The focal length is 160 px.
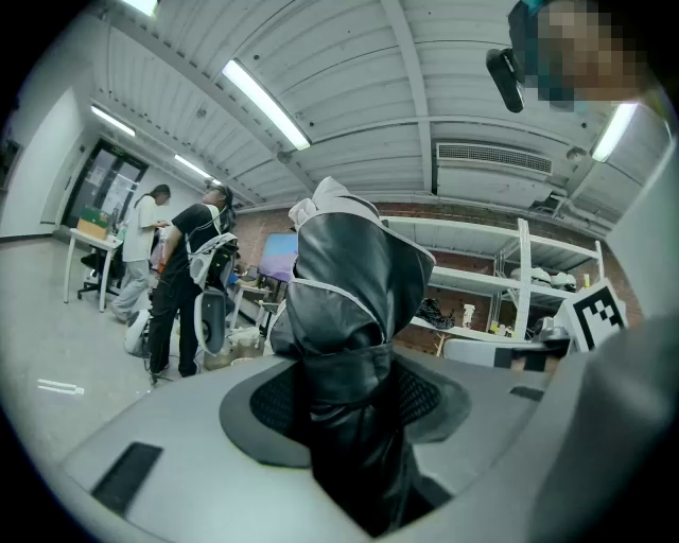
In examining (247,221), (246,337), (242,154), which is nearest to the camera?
(246,337)

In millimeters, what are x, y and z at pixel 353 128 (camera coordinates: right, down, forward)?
(139, -1657, 1520)

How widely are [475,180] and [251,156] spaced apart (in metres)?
3.442

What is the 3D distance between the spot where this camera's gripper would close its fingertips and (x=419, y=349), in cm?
189.7

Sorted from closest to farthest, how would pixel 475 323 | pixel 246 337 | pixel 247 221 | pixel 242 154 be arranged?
1. pixel 475 323
2. pixel 246 337
3. pixel 242 154
4. pixel 247 221

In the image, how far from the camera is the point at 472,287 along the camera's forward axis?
4.493 feet

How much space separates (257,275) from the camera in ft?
8.564

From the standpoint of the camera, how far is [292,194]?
344.0 cm

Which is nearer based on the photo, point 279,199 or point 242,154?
point 242,154

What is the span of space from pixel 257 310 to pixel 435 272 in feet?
9.667

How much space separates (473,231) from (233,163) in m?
4.133

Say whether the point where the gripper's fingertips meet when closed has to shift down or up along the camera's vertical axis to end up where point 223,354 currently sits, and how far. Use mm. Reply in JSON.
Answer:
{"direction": "down", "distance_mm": 720}

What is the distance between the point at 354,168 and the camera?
223.3cm

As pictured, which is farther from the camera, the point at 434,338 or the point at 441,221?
the point at 434,338

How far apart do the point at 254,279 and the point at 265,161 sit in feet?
7.098

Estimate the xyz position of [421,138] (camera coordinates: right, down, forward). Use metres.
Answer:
(0.803, -1.328, 1.248)

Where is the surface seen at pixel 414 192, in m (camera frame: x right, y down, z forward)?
(0.988, -1.062, 1.964)

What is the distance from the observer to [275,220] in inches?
131.93

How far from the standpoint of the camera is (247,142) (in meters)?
2.001

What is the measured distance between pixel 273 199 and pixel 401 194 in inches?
130.57

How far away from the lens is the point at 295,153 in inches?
84.82

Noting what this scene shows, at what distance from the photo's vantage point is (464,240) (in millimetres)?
1384

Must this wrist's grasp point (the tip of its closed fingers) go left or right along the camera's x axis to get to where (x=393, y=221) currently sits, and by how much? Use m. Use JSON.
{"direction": "right", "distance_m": 0.472}

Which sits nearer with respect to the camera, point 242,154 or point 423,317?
point 423,317

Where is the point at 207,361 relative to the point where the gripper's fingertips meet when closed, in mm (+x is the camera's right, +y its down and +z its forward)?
(-1256, 795, 1002)

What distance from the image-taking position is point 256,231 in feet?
11.673

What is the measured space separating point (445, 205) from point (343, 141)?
159.8 centimetres
